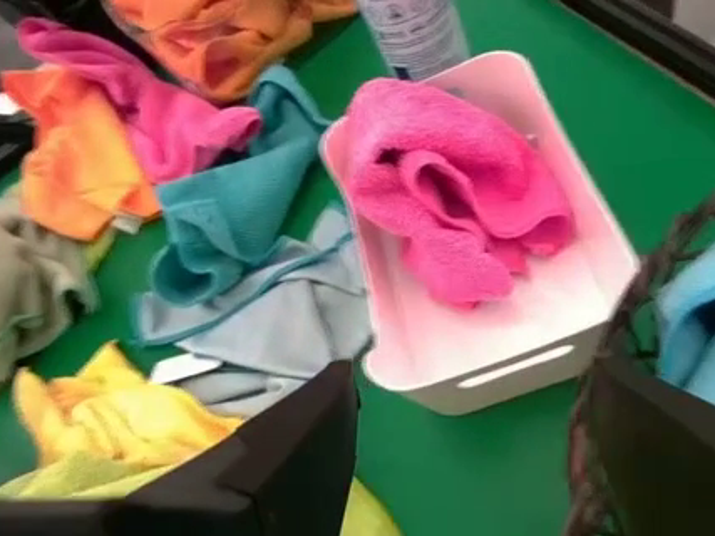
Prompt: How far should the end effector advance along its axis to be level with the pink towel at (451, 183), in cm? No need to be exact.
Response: approx. 22 cm

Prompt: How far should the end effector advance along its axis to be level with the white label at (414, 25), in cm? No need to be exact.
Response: approx. 29 cm

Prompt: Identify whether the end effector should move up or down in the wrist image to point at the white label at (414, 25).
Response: up

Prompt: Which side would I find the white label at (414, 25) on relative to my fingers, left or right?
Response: left

